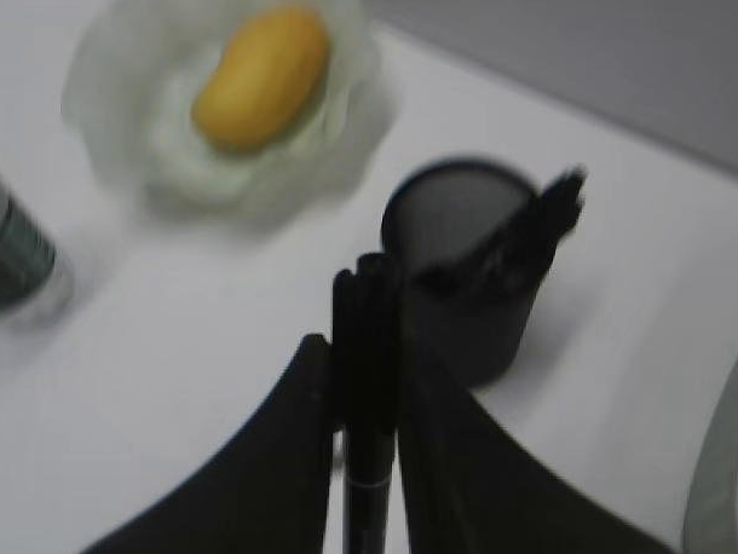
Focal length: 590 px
### What's the depth of the pen at (x=363, y=497) in this frame?
(A) 48.9 centimeters (B) 12.5 centimeters (C) 24.7 centimeters
(B)

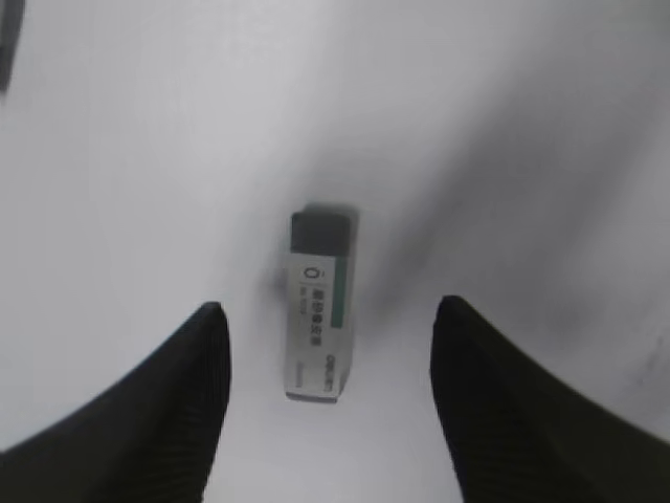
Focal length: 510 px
### What's the depth of the spot at pixel (x=329, y=94) in this frame?
(A) 2.0 centimeters (B) 12.2 centimeters (C) 3.6 centimeters (D) 6.7 centimeters
(B)

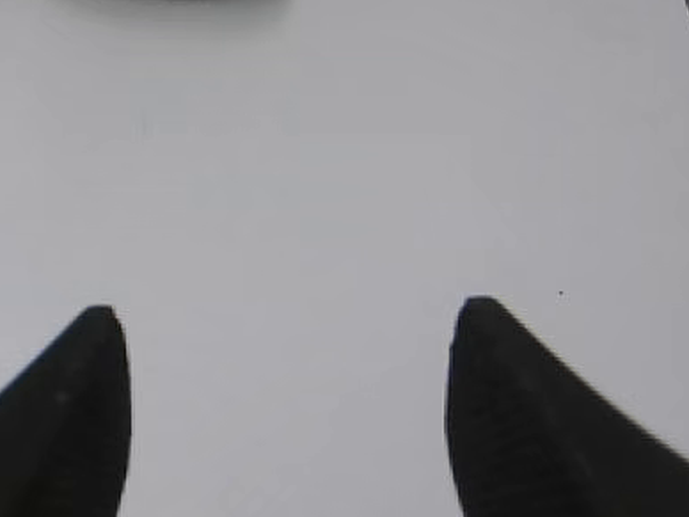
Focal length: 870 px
### What's the depth of the spot at pixel (x=558, y=459) in this frame?
(A) 4.7 centimeters (B) 1.5 centimeters (C) 2.6 centimeters (D) 8.4 centimeters
(D)

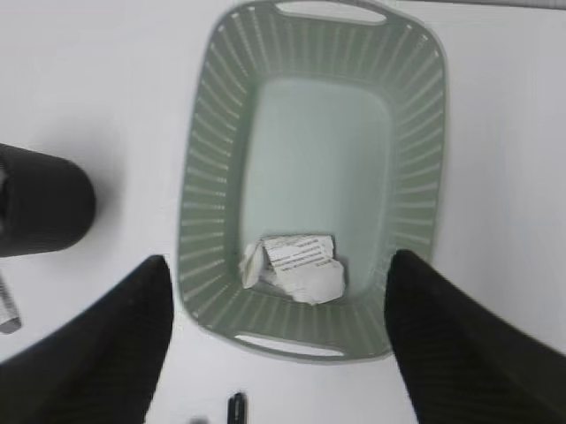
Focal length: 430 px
### What's the depth of the spot at pixel (x=548, y=103) in this frame?
(A) 11.4 centimeters (B) 19.6 centimeters (C) 33.6 centimeters (D) 6.6 centimeters
(C)

